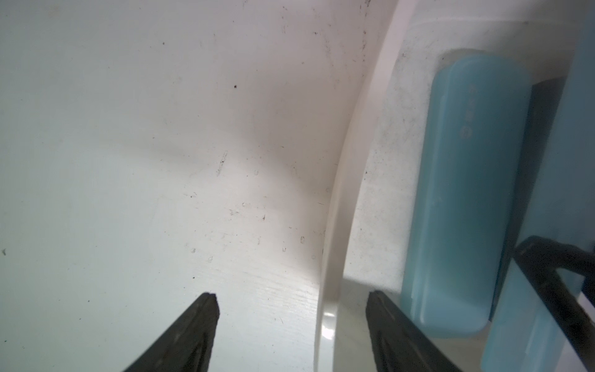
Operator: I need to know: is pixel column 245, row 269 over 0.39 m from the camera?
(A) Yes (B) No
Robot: B
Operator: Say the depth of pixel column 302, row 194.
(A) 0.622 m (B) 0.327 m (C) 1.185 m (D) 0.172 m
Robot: D
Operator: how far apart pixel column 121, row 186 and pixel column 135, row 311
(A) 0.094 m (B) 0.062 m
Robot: A
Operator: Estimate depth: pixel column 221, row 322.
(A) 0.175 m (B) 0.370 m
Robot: A
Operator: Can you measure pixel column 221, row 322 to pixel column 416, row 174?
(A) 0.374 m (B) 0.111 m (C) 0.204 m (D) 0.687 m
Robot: C
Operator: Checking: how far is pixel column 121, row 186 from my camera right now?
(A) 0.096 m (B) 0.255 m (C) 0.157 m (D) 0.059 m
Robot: C
